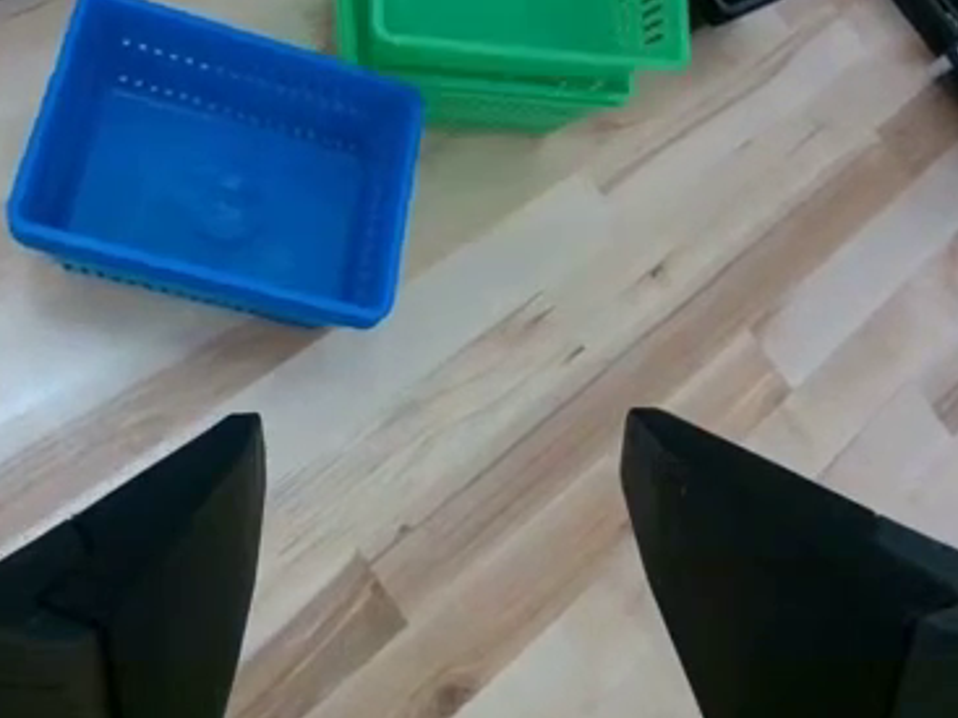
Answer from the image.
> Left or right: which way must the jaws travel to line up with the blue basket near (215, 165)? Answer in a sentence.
Pretty sure it's left.
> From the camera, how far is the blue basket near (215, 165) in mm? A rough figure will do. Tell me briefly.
Somewhere near 410 mm.
